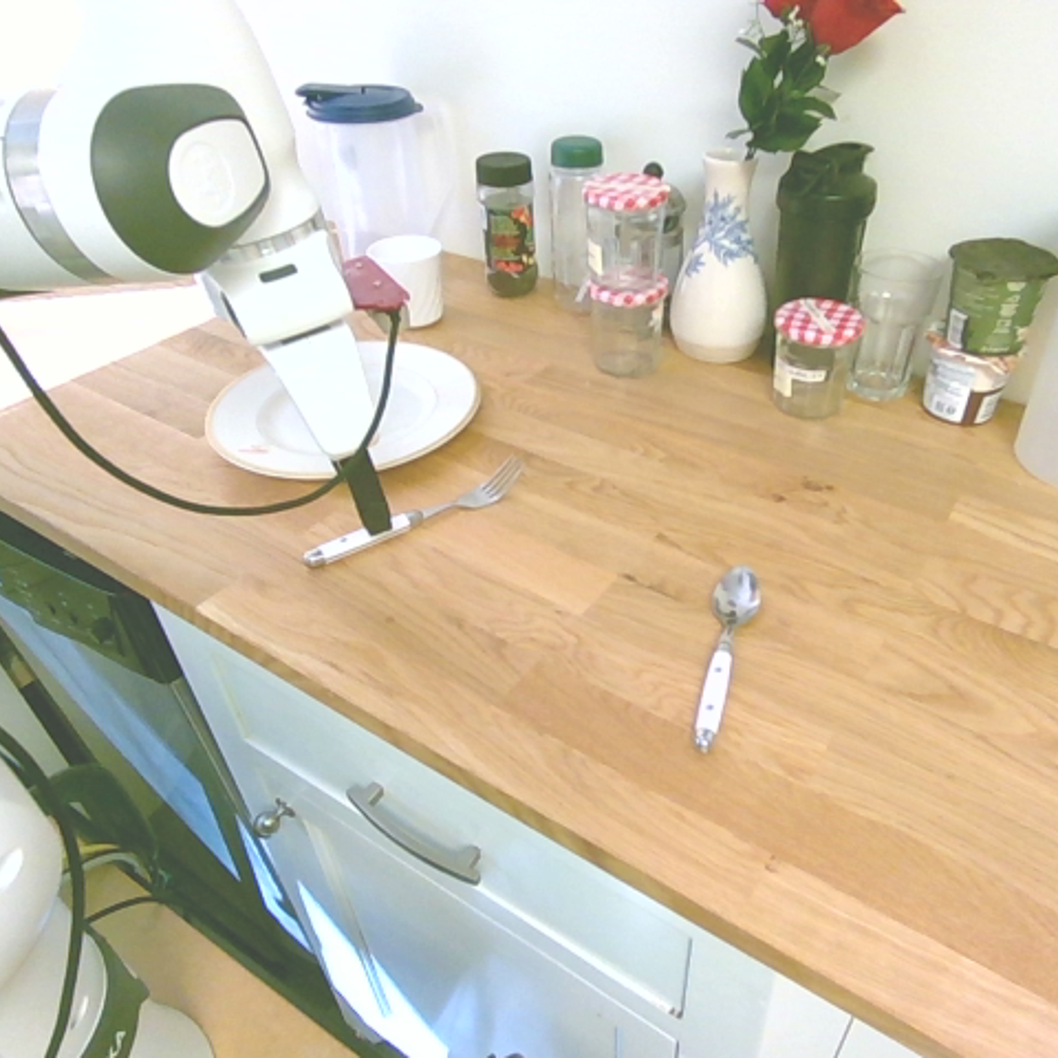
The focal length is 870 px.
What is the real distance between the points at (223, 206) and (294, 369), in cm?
9.9
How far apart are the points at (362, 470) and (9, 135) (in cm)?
26.2
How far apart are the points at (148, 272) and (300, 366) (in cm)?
9.2
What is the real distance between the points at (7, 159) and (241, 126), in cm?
10.4
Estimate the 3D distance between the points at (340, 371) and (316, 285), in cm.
5.0
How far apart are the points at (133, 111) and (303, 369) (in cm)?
15.2
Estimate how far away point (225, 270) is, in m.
0.51
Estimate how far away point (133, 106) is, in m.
0.39
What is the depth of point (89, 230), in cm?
40.9
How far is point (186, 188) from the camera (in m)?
0.41
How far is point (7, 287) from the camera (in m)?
0.45
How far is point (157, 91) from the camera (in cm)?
40.3
